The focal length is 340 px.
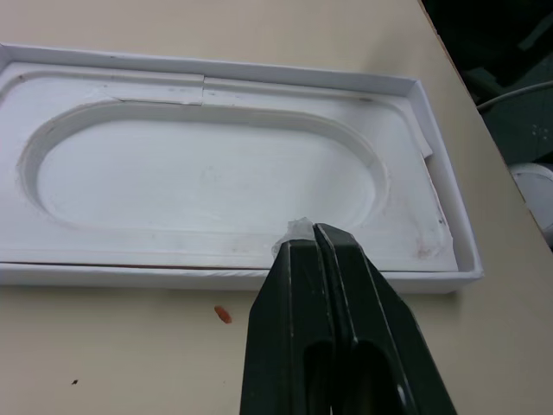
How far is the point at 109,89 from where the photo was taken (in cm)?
14.9

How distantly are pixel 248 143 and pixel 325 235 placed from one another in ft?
0.259

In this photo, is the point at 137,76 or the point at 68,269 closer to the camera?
the point at 68,269

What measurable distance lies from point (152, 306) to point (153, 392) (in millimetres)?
25

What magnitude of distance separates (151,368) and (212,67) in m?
0.126

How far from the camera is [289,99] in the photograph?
16.0 cm

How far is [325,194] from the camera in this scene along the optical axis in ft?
0.464

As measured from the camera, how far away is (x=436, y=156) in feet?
0.499

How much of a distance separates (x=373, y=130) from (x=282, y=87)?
0.048 metres

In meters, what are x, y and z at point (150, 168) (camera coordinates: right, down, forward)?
(-0.050, -0.015, 0.137)

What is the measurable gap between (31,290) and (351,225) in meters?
0.113

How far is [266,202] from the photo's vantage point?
0.440 ft

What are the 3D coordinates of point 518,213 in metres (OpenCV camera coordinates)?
(0.106, 0.003, 0.146)

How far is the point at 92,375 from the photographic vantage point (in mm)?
99

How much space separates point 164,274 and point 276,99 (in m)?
0.095

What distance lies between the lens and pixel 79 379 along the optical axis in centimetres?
9.8

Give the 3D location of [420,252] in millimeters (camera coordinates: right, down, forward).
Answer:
(55, 17, 126)

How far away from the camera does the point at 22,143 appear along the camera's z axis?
5.14 inches

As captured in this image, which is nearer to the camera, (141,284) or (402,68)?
(141,284)

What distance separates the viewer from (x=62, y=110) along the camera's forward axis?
0.140m
